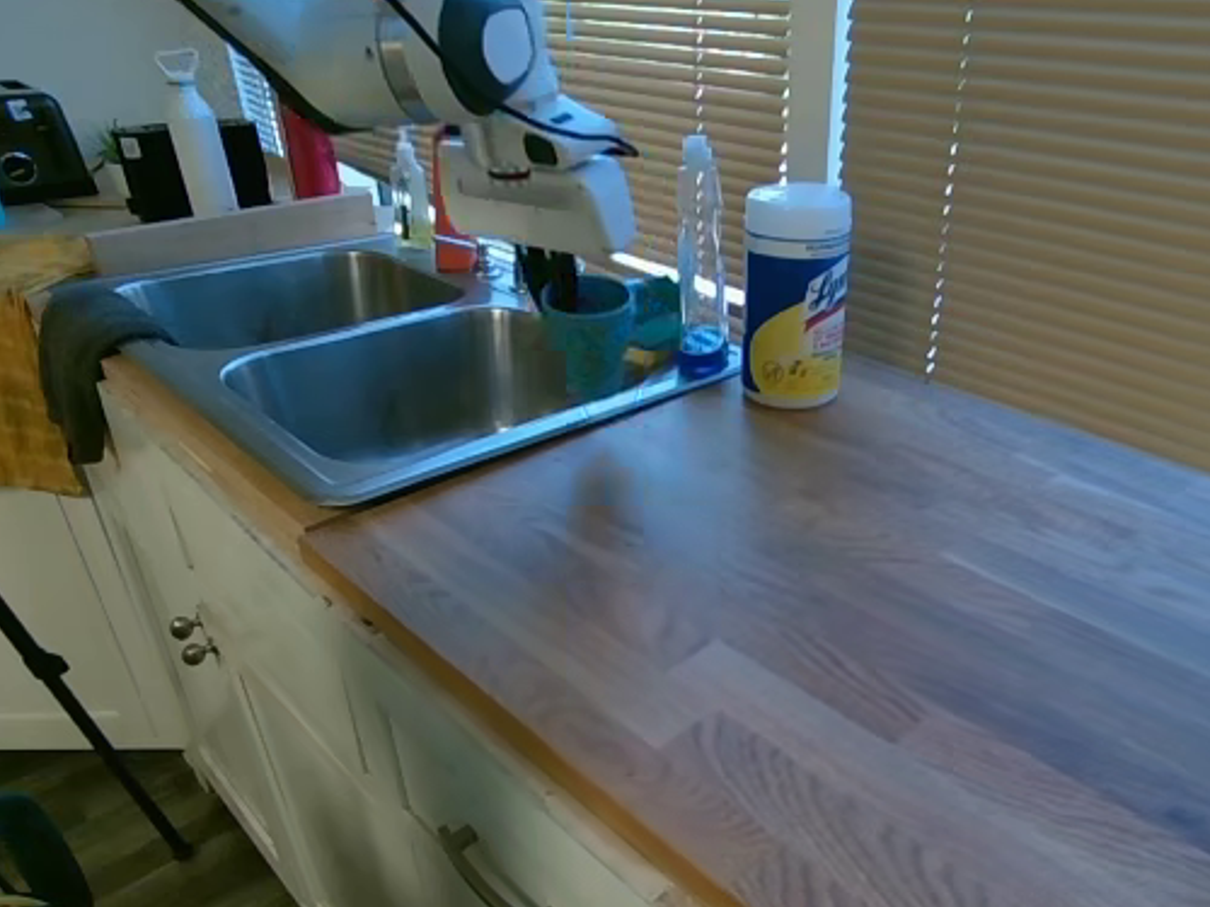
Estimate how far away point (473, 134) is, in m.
0.759
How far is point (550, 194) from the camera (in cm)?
78.9
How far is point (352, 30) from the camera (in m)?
0.639
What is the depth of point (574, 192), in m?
0.768
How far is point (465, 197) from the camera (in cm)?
84.9
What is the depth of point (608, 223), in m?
0.769
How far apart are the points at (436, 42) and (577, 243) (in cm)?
20.2
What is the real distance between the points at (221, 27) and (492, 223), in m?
0.273
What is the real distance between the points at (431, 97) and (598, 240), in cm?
17.3
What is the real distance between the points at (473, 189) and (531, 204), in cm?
7.3
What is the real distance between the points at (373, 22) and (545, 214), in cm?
20.0
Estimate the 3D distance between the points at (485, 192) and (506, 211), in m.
0.028
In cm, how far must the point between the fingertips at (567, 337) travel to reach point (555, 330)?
1.6
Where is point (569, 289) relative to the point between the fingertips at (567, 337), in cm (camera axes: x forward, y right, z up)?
-4.0, 0.9, 3.5
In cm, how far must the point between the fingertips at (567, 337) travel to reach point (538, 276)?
6.6
